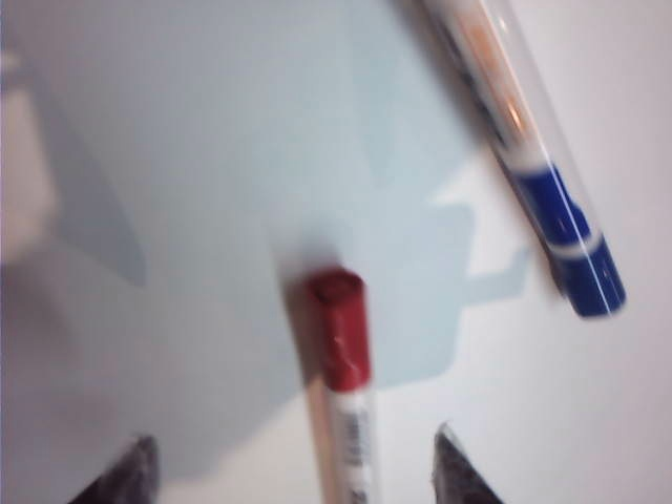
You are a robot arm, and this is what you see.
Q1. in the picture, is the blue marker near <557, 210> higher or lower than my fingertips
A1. In the picture, the blue marker near <557, 210> appears higher than the fingertips.

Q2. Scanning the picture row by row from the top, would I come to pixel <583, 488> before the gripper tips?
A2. No.

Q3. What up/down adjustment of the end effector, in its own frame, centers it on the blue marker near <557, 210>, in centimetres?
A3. Go 2.3 centimetres up.

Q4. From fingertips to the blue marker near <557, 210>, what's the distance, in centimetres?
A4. I'd put it at 8.9 centimetres.

